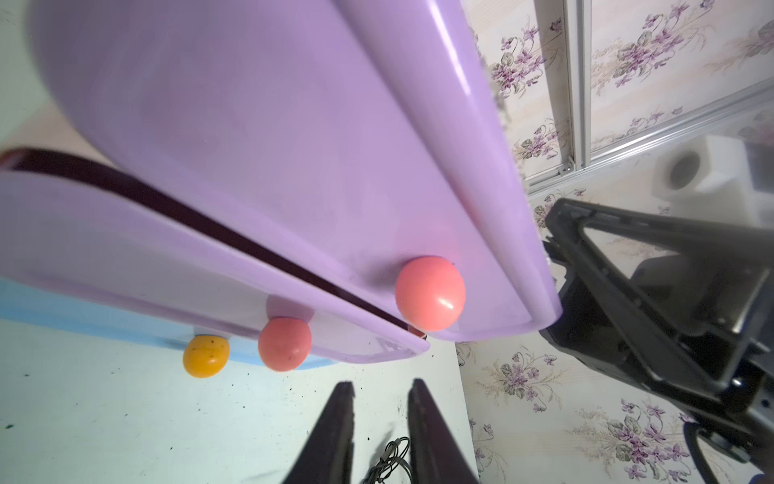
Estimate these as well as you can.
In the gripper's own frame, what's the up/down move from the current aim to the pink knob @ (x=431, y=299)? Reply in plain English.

Moving 1.4 inches up aligns it.

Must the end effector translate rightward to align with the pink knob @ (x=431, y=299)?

Yes.

